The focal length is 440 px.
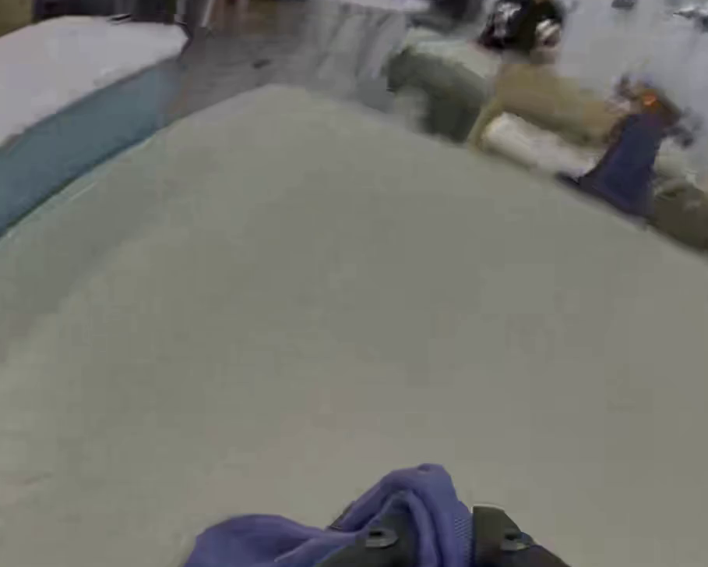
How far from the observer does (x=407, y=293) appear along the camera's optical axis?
0.56 meters

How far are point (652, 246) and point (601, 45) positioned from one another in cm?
600.8

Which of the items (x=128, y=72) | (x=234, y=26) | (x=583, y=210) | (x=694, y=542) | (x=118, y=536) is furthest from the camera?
(x=234, y=26)

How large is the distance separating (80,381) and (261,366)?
184 mm

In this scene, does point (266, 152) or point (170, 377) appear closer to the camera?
point (170, 377)

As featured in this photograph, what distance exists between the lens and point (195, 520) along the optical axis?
1.026ft

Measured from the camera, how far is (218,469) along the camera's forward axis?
0.35 m

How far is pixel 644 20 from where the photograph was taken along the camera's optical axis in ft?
15.10

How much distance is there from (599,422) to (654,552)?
0.17 m

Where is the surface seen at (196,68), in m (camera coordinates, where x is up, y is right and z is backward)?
(1.397, -1.087, -2.649)

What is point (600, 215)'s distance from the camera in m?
0.93

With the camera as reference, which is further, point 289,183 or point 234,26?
point 234,26

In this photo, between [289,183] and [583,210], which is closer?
[289,183]

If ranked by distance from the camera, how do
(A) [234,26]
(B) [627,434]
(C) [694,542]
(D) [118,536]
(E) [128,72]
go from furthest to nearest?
(A) [234,26] → (E) [128,72] → (B) [627,434] → (C) [694,542] → (D) [118,536]

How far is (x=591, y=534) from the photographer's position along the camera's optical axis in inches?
13.61

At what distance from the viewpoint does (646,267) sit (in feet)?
2.59

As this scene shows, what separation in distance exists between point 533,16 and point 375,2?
1930 millimetres

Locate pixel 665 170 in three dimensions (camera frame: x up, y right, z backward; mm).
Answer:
(569, 1422, -1680)

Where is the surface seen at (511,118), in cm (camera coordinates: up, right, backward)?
(61.4, 54.7, -147.8)

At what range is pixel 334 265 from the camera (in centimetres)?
57.3

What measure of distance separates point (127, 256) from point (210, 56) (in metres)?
2.97

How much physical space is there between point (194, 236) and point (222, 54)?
3.02 m

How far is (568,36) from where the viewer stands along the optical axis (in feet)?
17.20
